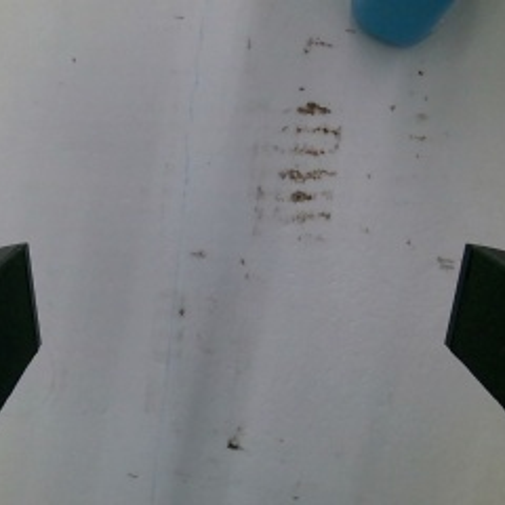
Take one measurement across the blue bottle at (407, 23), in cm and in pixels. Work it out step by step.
Actual size ≈ 3.6 cm
Opposite edges: (358, 23), (438, 23)
Size in the image = 438 - 358 = 80 px
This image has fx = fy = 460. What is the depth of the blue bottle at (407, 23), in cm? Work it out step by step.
Depth = focal length · actual size / size in the image = 460 · 3.6 / 80 = 20.7 cm
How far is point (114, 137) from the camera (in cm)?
24.1
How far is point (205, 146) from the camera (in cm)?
23.7
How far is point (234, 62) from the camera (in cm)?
23.5
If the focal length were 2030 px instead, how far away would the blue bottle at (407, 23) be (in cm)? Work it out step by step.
Depth = focal length · actual size / size in the image = 2030 · 3.6 / 80 = 91.3 cm
